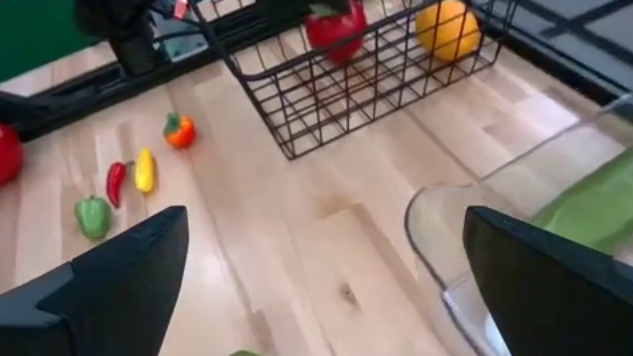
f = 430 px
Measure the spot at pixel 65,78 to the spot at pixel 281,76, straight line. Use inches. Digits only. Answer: 13.4
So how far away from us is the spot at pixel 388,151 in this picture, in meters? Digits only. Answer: 0.398
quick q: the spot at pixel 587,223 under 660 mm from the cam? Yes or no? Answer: Yes
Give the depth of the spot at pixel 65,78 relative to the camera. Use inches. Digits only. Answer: 23.6
